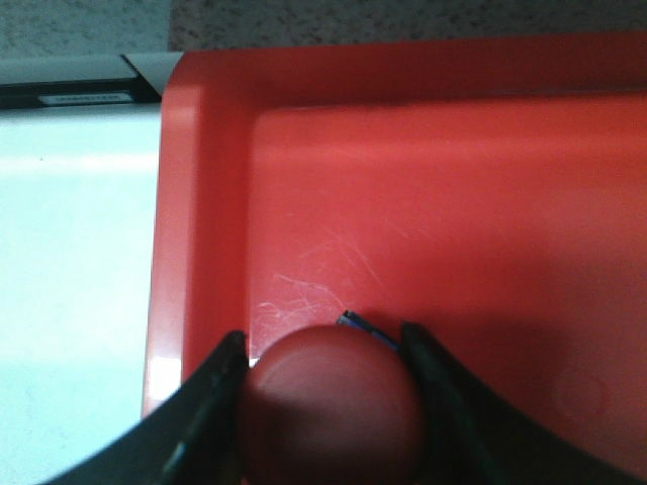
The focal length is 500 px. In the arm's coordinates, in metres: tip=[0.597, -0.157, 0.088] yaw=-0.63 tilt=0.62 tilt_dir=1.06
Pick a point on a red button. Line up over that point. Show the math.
Red button: pixel (334, 405)
Going straight down, the gripper lands at: (333, 367)
Error right in the image: about 0.003 m
Error up in the image: about -0.007 m
Image right, in the arm's axes = (cos(yaw), sin(yaw)) = (cos(-0.63), sin(-0.63)) = (0.808, -0.589)
Image up, in the arm's axes = (-sin(yaw), cos(yaw)) = (0.589, 0.808)
Move = error right * image right + error up * image up = 0.003 * (0.808, -0.589) + (-0.007) * (0.589, 0.808) = (-0.002, -0.007) m
New position = tip + move = (0.597, -0.157) + (-0.002, -0.007) = (0.595, -0.164) m
Length of the move = sqrt((-0.002)^2 + (-0.007)^2) = 0.007 m
Lined up to begin with (within 0.02 m)? 0.007 < 0.02, so yes
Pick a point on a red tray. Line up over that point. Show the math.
Red tray: pixel (484, 192)
Going straight down, the gripper lands at: (333, 367)
Error right in the image: about 0.052 m
Error up in the image: about 0.060 m
Image right, in the arm's axes = (cos(yaw), sin(yaw)) = (cos(-0.63), sin(-0.63)) = (0.808, -0.589)
Image up, in the arm's axes = (-sin(yaw), cos(yaw)) = (0.589, 0.808)
Move = error right * image right + error up * image up = 0.052 * (0.808, -0.589) + 0.060 * (0.589, 0.808) = (0.077, 0.018) m
New position = tip + move = (0.597, -0.157) + (0.077, 0.018) = (0.674, -0.139) m
Length of the move = sqrt(0.077^2 + 0.018^2) = 0.079 m
Lined up to begin with (within 0.02 m)? 0.079 >= 0.02, so no
